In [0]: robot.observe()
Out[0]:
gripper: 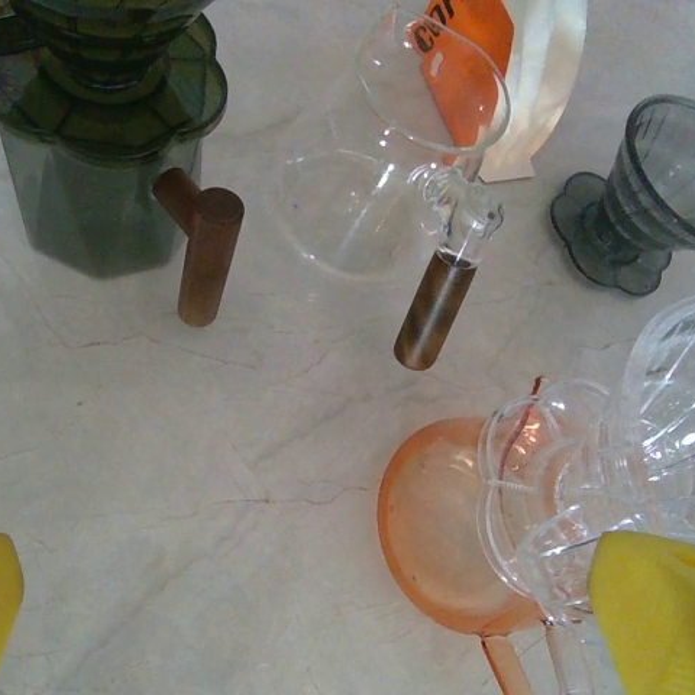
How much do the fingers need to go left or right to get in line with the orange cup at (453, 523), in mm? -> right: 79 mm
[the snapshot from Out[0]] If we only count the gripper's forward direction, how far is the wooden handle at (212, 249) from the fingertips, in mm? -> 154 mm
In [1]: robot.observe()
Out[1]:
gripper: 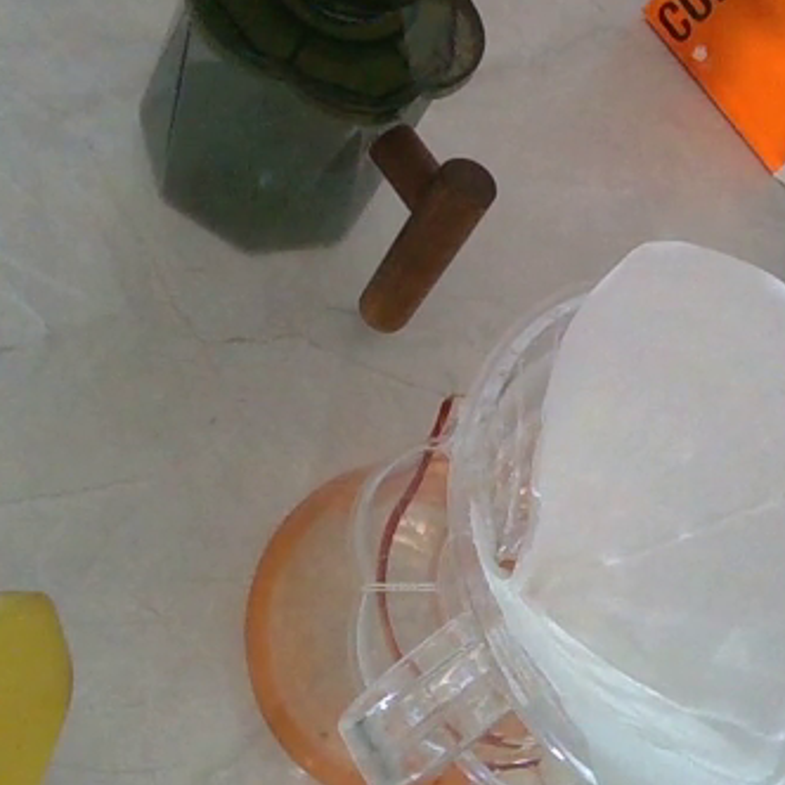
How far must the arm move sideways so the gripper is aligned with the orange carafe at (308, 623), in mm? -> left: 69 mm
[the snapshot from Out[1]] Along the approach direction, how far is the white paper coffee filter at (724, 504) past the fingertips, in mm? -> 65 mm
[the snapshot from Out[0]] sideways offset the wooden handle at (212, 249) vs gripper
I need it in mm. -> left: 35 mm
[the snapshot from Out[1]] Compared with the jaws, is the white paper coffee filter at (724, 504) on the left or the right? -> right
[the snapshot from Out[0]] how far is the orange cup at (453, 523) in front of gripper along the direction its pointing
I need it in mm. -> 157 mm
